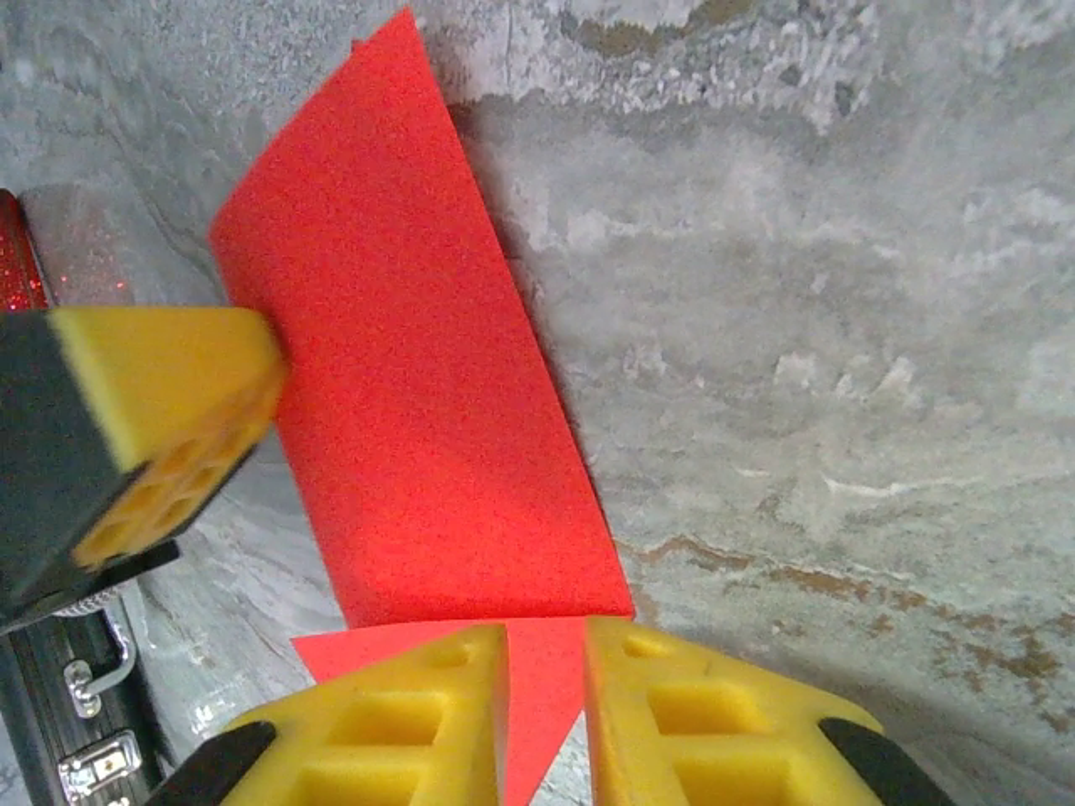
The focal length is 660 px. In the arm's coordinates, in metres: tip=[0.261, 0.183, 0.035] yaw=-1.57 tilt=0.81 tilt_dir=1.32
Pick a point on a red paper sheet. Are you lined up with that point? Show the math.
Red paper sheet: pixel (543, 645)
Spot straight below the gripper: (638, 593)
Gap right in the picture ≈ -0.020 m
Gap up in the picture ≈ -0.019 m
Picture right, in the arm's axes = (cos(yaw), sin(yaw)) = (cos(-1.57), sin(-1.57)) = (0.001, -1.000)
Picture up, in the arm's axes = (-sin(yaw), cos(yaw)) = (1.000, 0.001)
Move = gap right * picture right + gap up * picture up = -0.020 * (0.001, -1.000) + (-0.019) * (1.000, 0.001) = (-0.019, 0.020) m
Goal = tip + move = (0.261, 0.183) + (-0.019, 0.020) = (0.242, 0.203) m
Distance to move = sqrt((-0.019)^2 + 0.020^2) = 0.028 m
Lined up (within 0.02 m)? 0.028 >= 0.02, so no
